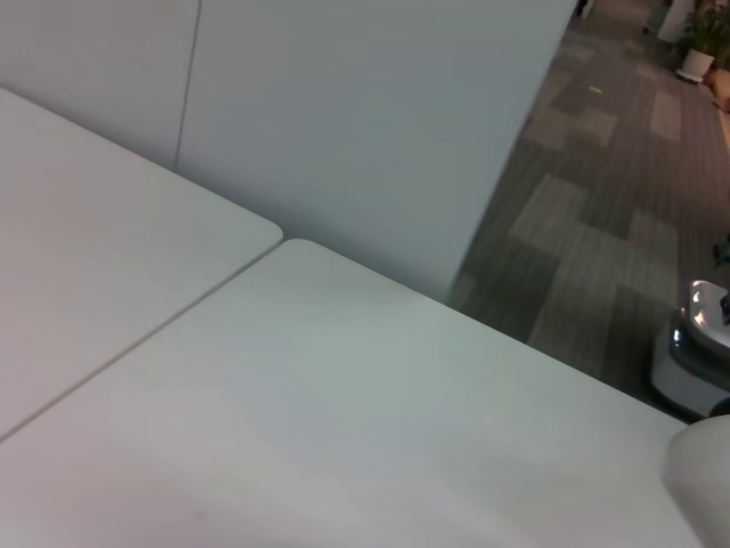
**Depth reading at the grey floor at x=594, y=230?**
2.97 metres

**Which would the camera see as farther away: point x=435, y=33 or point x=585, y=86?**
point x=585, y=86

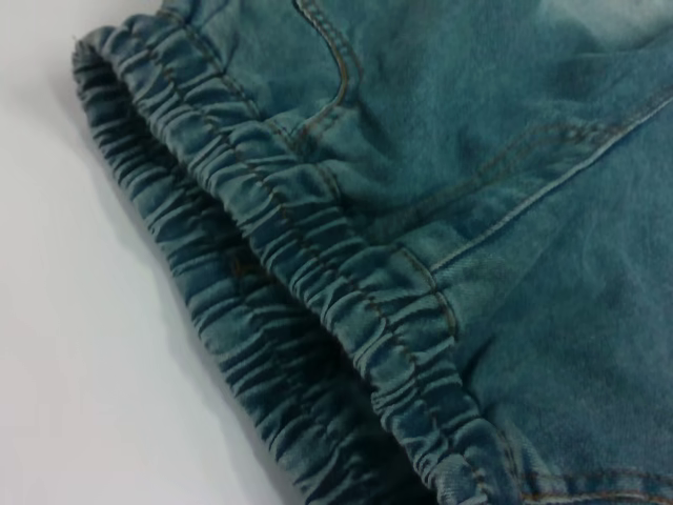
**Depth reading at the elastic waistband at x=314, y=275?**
0.21 metres

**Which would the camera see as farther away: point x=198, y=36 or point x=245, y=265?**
point x=198, y=36

